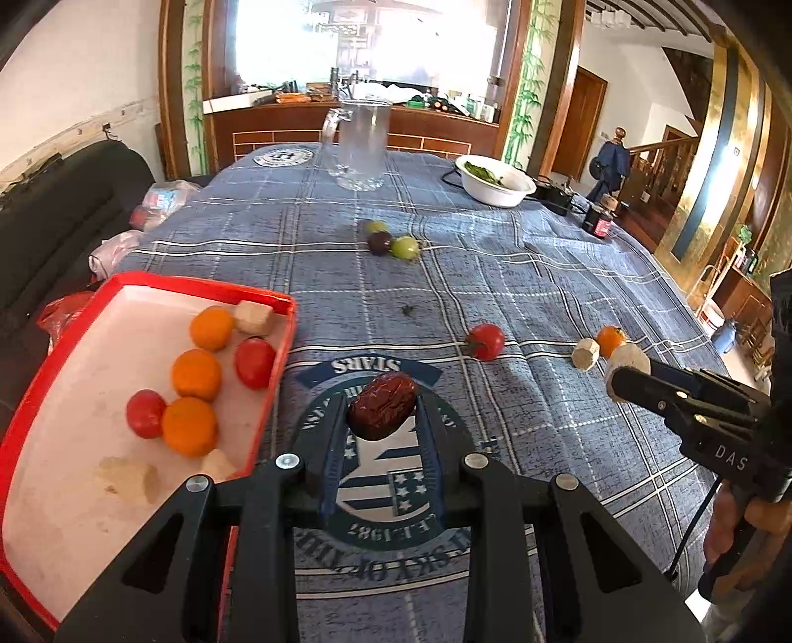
(1) Wiping the photo from its left edge toward its right edge, which gets reached sooner, the dark brown date or the red tomato at pixel [254, 355]?
Solution: the red tomato
(2) If this photo were mirrored horizontally, which would appear on the right, the orange at pixel [188, 420] or the dark brown date?
Solution: the orange
(3) Applying a synthetic depth-of-field filter focused right near the lens, which would lose less detail, the dark brown date or the red tomato at pixel [254, 355]?
Solution: the dark brown date
(4) If this photo were converted to a disparity image with closer points shown lighter, which would be lighter, the dark brown date or the red tomato at pixel [254, 355]?
Solution: the dark brown date
(5) Mirror this picture across its vertical midline: is the orange at pixel [188, 420] now right or left of centre?
Solution: right
